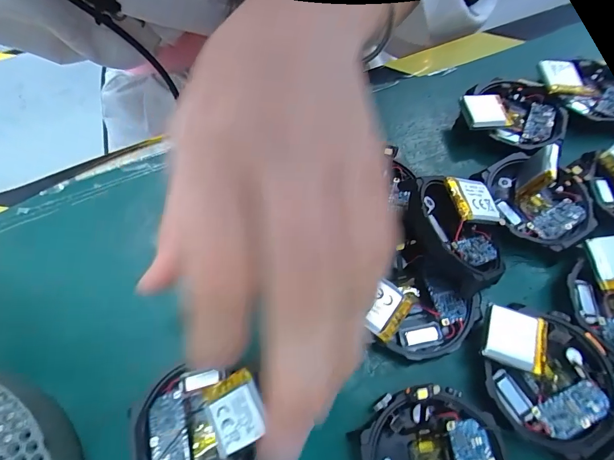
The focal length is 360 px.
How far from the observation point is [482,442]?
12.3 centimetres

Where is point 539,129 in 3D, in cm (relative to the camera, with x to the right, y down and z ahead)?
(12.3, -5.3, 19.2)

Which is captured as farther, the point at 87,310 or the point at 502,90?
the point at 502,90

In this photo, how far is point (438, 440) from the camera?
133mm

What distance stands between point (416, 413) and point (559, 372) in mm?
61

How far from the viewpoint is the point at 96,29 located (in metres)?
0.28

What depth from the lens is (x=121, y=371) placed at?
0.17 m

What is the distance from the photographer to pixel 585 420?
12.7 cm

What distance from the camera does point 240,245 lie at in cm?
8.8

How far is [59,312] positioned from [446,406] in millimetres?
176

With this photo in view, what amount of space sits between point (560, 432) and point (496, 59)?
0.667 feet

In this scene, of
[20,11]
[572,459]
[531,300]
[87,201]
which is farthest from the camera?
[20,11]

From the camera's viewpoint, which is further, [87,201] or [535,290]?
[87,201]

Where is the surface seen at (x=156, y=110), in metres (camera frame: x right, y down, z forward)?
(-0.144, -0.115, 0.348)

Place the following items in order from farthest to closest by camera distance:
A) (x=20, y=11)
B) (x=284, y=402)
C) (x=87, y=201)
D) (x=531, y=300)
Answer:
(x=20, y=11)
(x=87, y=201)
(x=531, y=300)
(x=284, y=402)

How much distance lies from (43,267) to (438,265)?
0.602 ft

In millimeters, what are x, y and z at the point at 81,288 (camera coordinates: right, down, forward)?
(-111, 29, 179)

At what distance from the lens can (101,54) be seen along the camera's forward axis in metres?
0.29

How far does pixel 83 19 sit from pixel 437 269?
0.30 m

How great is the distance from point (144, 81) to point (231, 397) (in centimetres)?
33.9

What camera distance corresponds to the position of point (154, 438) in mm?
129

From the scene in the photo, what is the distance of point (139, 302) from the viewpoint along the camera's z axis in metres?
0.18

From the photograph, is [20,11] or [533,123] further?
[20,11]
